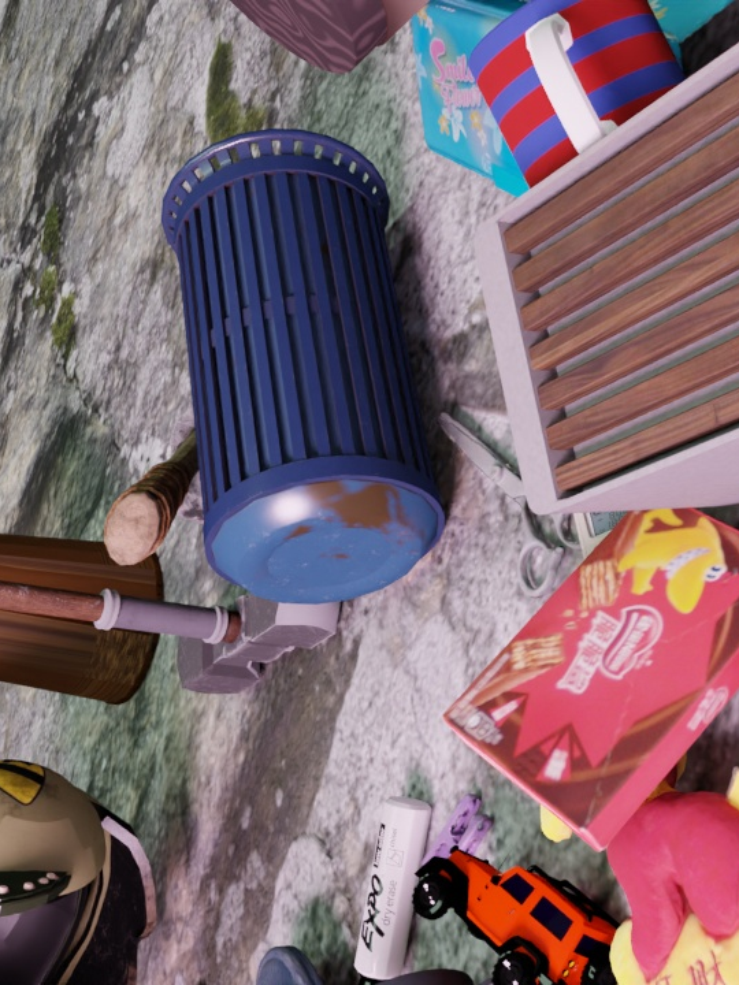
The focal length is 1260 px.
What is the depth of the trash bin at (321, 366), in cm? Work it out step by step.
Edges: (267, 129), (333, 602)
Real span: about 27.4 cm
Apparent span = sqrt((333 - 267)^2 + (602 - 129)^2) = 478 px
Depth = focal length * real span / apparent span = 1260 * 27.4 / 478 = 72.2 cm
